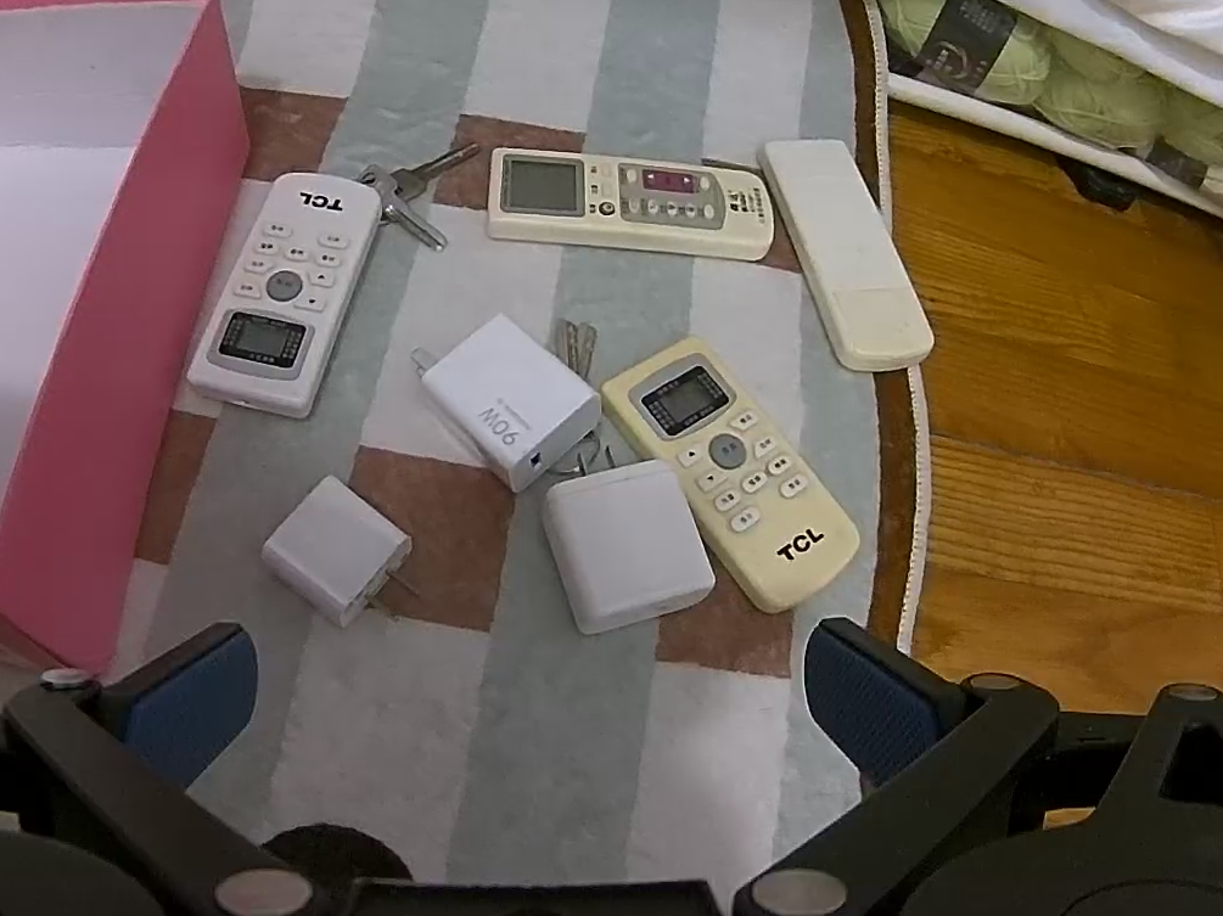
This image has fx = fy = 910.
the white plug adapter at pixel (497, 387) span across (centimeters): 6.0
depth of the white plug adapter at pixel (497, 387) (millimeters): 350
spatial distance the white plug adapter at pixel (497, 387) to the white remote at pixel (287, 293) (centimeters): 10.1
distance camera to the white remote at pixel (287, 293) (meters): 0.372
